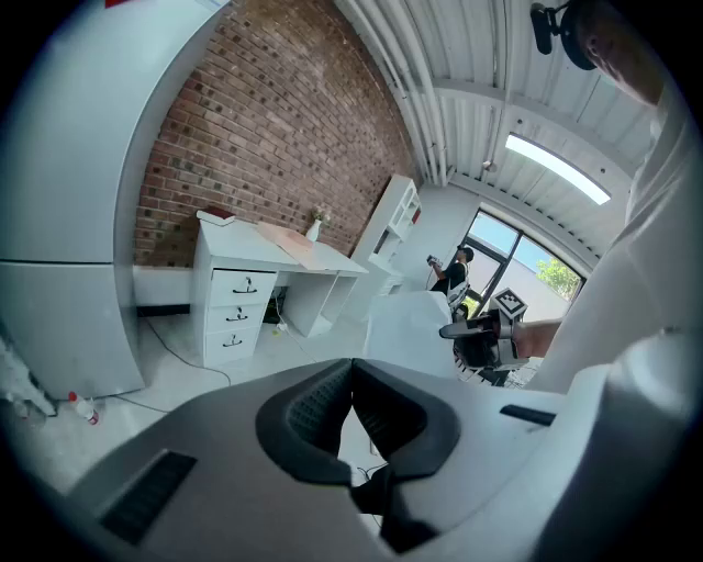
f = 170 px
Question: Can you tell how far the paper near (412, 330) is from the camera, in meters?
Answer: 0.346

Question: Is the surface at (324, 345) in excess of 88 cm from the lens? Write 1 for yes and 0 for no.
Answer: 1

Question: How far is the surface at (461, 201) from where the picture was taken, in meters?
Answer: 2.803

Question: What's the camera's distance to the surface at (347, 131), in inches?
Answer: 48.5

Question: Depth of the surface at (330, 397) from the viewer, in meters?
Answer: 0.083

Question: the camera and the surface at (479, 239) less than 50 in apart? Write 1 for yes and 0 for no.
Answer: 0

